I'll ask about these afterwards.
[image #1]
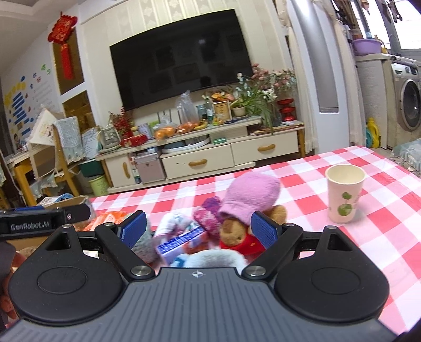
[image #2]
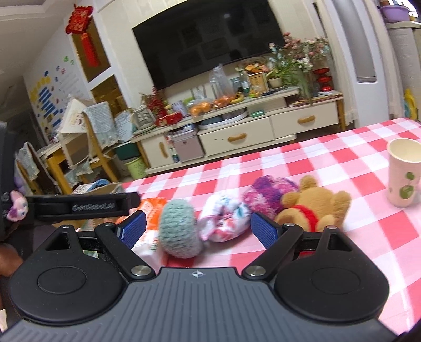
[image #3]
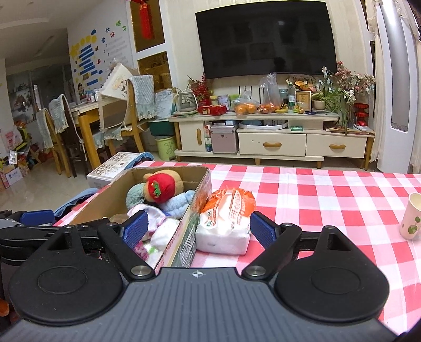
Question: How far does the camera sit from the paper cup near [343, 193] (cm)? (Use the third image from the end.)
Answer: 21.2

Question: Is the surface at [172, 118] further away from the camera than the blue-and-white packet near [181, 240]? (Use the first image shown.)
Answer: yes

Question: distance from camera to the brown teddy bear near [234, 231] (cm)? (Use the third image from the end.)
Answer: 22.7

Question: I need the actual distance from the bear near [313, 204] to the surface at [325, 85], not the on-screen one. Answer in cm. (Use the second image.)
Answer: 134.4

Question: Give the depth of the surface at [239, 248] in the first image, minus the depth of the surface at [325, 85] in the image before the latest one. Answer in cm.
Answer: -87.9

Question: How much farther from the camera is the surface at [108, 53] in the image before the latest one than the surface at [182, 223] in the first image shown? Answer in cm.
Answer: 117.9

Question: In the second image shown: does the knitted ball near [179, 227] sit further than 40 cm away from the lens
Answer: no

